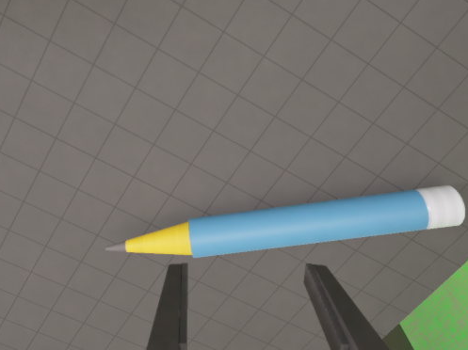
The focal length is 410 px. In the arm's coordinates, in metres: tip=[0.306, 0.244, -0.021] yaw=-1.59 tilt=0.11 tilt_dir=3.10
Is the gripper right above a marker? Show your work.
Marker: at (305, 224)
Going straight down, the gripper lands at: (230, 180)
Error right in the image ≈ 0.025 m
Error up in the image ≈ -0.009 m
Image right, in the arm's axes = (cos(yaw), sin(yaw)) = (cos(-1.59), sin(-1.59)) = (-0.019, -1.000)
Image up, in the arm's axes = (-sin(yaw), cos(yaw)) = (1.000, -0.019)
Move = error right × image right + error up × image up = 0.025 × (-0.019, -1.000) + (-0.009) × (1.000, -0.019) = (-0.009, -0.025) m
New position = tip + move = (0.306, 0.244) + (-0.009, -0.025) = (0.297, 0.219) m
Distance to move = √((-0.009)² + (-0.025)²) = 0.027 m
Lined up (within 0.02 m)? 0.027 ≥ 0.02, so no
